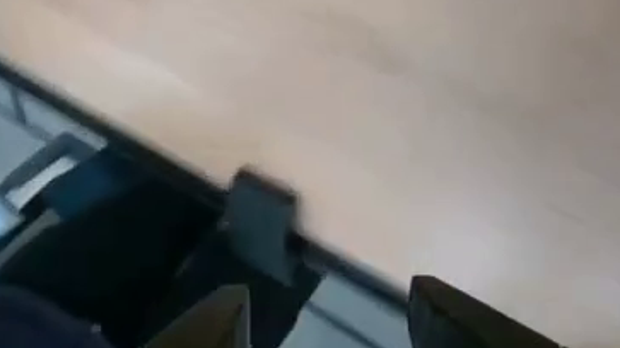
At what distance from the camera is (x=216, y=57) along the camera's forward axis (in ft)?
0.580

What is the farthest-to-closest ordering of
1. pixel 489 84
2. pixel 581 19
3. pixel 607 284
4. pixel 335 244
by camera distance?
pixel 335 244 > pixel 607 284 > pixel 489 84 > pixel 581 19

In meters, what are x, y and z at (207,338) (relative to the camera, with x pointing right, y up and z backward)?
(-0.014, -0.023, -0.074)

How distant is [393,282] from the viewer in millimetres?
213

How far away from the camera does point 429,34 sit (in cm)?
13.3

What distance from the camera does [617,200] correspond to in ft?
0.446

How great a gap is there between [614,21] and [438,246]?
93mm

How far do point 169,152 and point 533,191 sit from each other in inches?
5.86

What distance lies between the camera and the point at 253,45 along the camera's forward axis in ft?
0.540

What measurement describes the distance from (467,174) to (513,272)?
0.039 m

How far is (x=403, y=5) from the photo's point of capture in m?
0.131

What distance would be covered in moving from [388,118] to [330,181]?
0.135ft

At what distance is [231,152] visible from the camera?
0.210 meters

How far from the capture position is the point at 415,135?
156mm

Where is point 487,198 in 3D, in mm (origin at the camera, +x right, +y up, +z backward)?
(49, -7, -158)

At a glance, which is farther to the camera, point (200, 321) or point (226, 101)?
point (226, 101)

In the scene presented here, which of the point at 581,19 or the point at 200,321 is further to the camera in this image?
the point at 581,19

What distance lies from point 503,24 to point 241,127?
0.100 metres

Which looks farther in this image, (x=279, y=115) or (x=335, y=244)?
(x=335, y=244)

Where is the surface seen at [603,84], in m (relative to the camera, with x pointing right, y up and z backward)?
(0.060, 0.018, -0.119)

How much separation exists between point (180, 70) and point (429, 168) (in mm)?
91

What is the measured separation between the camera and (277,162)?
198mm

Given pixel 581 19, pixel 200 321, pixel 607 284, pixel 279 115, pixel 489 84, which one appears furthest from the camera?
pixel 279 115
